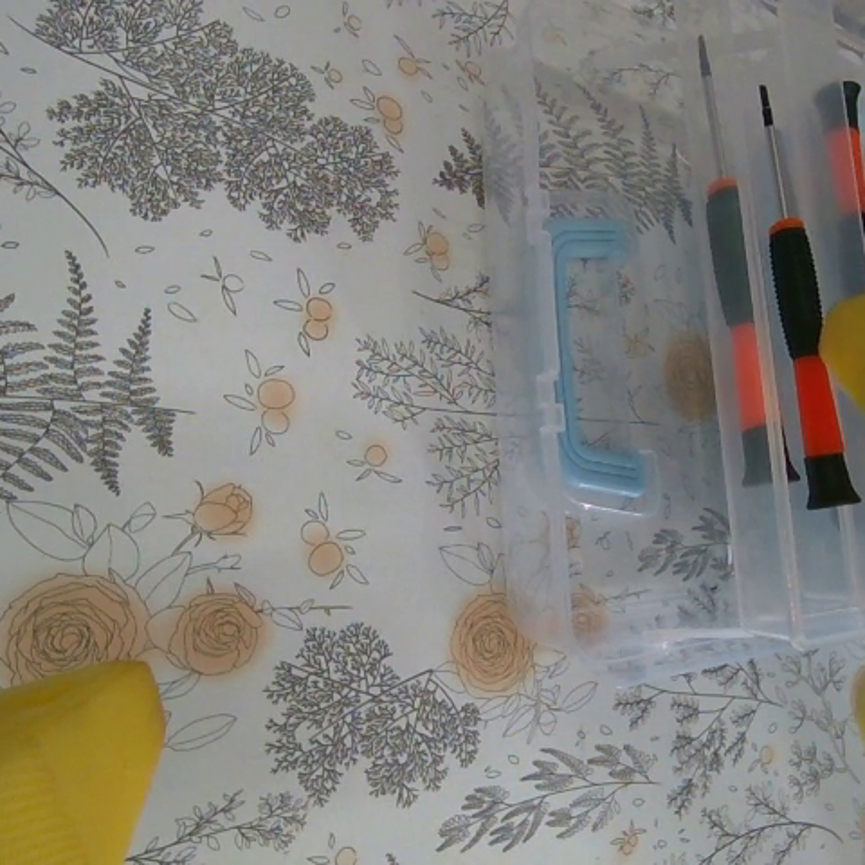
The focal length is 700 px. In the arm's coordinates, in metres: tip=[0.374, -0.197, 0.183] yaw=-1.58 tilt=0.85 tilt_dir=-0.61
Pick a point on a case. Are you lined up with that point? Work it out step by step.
Case: pixel (635, 541)
Going straight down, the gripper lands at: (235, 632)
Gap right in the picture ~ 0.177 m
Gap up in the picture ~ 0.035 m
Picture right, in the arm's axes = (cos(yaw), sin(yaw)) = (cos(-1.58), sin(-1.58)) = (-0.009, -1.000)
Picture up, in the arm's axes = (-sin(yaw), cos(yaw)) = (1.000, -0.009)
Move = gap right * picture right + gap up * picture up = 0.177 * (-0.009, -1.000) + 0.035 * (1.000, -0.009) = (0.033, -0.177) m
New position = tip + move = (0.374, -0.197) + (0.033, -0.177) = (0.407, -0.374) m
Length of the move = sqrt(0.033**2 + (-0.177)**2) = 0.180 m
Lined up (within 0.02 m)? 0.180 >= 0.02, so no
